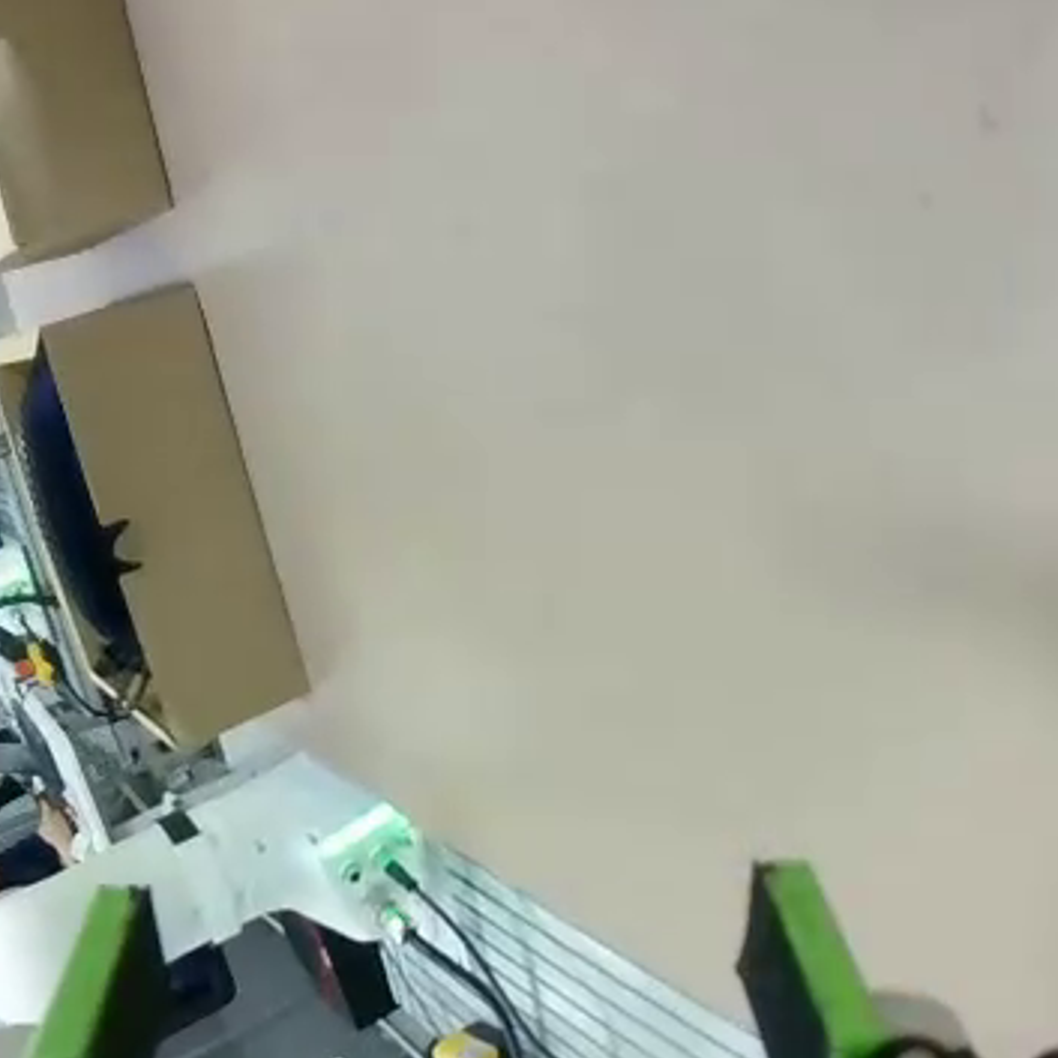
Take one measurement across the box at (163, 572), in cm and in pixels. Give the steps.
Actual span ≈ 23.4 cm
Edge pixels: (87, 316), (212, 735)
Span in the image = √((212 - 87)² + (735 - 316)²) = 437 px
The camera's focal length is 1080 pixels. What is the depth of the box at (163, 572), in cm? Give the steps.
Distance = focal length · actual span / span in the image = 1080 · 23.4 / 437 = 57.8 cm
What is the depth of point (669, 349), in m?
0.281
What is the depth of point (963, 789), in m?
0.247
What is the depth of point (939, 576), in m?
0.232
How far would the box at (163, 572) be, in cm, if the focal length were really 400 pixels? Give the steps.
Distance = focal length · actual span / span in the image = 400 · 23.4 / 437 = 21.4 cm
